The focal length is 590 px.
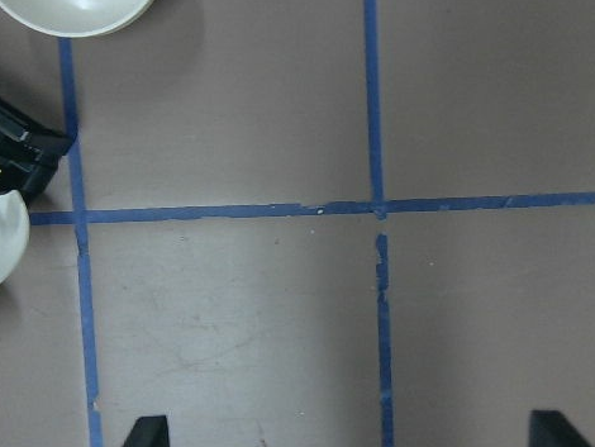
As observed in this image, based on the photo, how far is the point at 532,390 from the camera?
496mm

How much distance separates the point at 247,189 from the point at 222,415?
190mm

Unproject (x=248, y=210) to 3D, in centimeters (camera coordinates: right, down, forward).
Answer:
(-3.9, -1.0, 47.0)

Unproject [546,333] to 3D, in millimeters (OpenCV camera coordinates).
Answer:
(206, 91, 488)

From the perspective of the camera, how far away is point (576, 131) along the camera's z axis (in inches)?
18.19

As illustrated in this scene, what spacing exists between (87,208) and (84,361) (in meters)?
0.126

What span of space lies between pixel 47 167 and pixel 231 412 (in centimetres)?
24.4

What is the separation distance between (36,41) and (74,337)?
23.4 centimetres

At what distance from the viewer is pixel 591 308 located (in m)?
0.485

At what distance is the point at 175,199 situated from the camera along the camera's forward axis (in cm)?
46.7

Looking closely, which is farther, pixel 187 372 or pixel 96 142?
pixel 187 372

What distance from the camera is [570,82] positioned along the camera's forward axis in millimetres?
456

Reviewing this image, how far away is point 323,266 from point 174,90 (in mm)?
180

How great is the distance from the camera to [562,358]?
0.492 meters

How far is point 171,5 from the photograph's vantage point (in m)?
0.444

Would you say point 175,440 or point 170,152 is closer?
point 170,152

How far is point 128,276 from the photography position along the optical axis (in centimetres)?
47.7

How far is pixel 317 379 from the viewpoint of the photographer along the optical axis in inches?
19.36

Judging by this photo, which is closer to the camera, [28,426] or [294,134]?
[294,134]

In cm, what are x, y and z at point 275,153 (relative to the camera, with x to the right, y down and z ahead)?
(-1.7, -5.4, 46.3)

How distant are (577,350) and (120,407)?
382 millimetres
